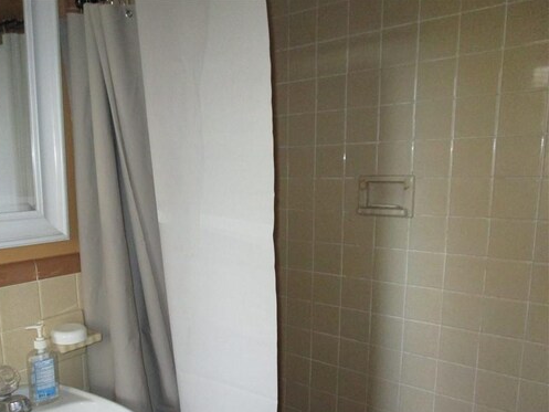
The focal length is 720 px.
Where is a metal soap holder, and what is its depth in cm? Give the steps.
Pixel: (386, 196)
Edges: (359, 194), (413, 197)
Size in the image = √((413 − 359)² + (197 − 194)²) = 54 px
Real size ≈ 15.6 cm
Distance = focal length × real size / size in the image = 720 × 15.6 / 54 = 208.0 cm
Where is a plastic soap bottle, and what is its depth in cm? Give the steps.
Pixel: (42, 369)
Edges: (38, 323), (45, 402)
Size in the image = √((45 − 38)² + (402 − 323)²) = 79 px
Real size ≈ 16.9 cm
Distance = focal length × real size / size in the image = 720 × 16.9 / 79 = 154.0 cm
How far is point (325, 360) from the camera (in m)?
2.328
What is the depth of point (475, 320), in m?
1.963
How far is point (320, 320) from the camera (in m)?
2.316
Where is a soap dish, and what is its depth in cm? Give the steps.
Pixel: (73, 337)
Edges: (51, 338), (102, 336)
Size in the image = √((102 − 51)² + (338 − 336)²) = 51 px
Real size ≈ 11.0 cm
Distance = focal length × real size / size in the image = 720 × 11.0 / 51 = 155.3 cm
